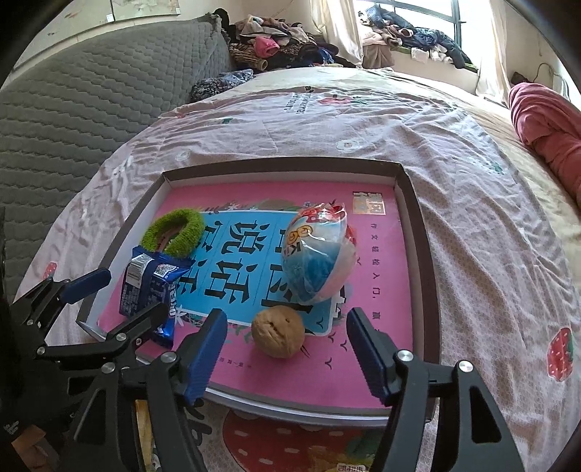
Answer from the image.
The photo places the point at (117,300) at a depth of 18 centimetres.
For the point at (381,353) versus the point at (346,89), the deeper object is the point at (346,89).
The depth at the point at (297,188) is 24 centimetres.
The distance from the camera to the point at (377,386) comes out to 7 centimetres.
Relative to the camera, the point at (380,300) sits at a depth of 15 centimetres.
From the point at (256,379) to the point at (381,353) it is 9 centimetres.
